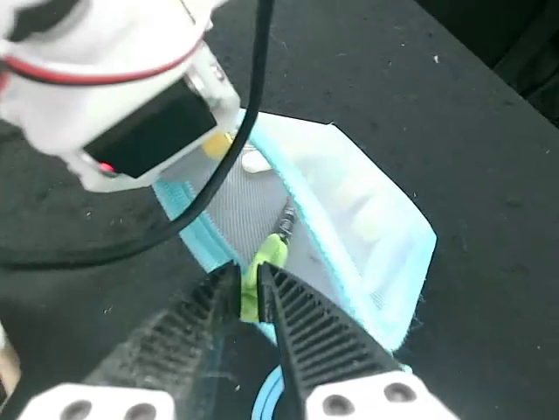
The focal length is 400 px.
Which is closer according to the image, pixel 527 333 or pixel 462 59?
pixel 527 333

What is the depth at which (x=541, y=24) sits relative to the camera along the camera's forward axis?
0.521 m

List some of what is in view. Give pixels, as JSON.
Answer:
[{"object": "green pen", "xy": [275, 249]}]

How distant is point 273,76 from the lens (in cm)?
34.6

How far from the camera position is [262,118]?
0.317m

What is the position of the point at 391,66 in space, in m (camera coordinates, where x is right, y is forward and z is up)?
(0.112, 0.380, 0.135)

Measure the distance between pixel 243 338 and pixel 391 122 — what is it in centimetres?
22.3

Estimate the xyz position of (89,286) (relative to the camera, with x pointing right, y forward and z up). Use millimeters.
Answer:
(-114, 246, -49)

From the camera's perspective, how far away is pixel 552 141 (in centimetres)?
37.9

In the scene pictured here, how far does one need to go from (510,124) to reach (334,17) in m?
0.198

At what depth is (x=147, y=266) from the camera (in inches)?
10.15

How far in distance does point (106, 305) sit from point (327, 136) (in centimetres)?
19.5

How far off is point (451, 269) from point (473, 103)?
176 millimetres

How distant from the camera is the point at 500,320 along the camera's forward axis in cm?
29.0

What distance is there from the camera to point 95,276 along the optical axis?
24.9cm

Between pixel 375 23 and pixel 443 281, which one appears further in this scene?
pixel 375 23

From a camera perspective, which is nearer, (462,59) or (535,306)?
(535,306)

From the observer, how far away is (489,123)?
37.2cm
